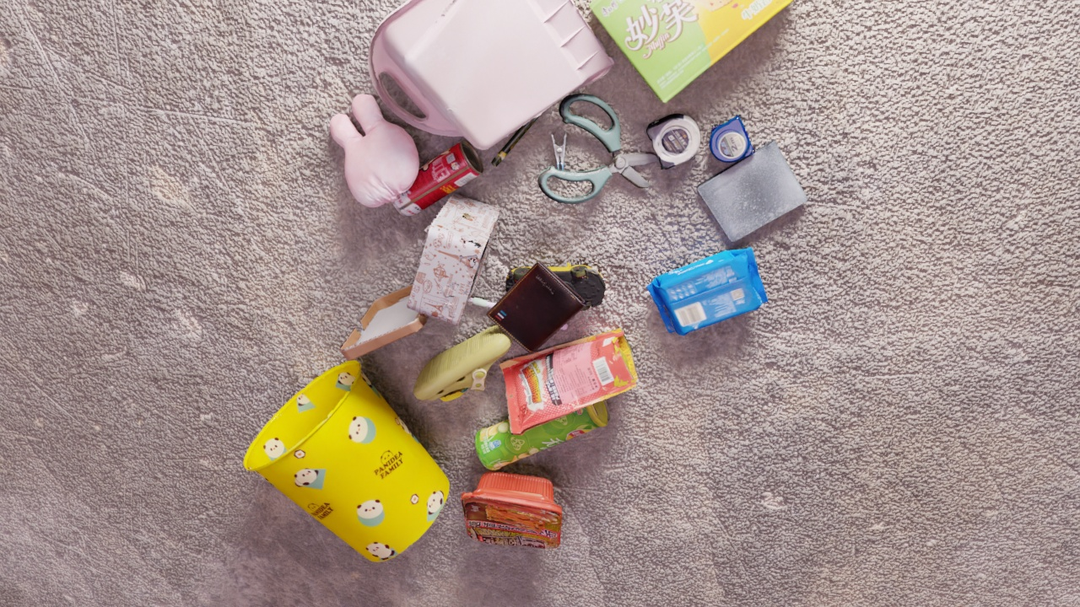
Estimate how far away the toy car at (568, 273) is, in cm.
115.1
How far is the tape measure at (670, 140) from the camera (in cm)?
104.3
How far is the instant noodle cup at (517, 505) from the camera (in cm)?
128.2
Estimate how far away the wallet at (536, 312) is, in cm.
114.0
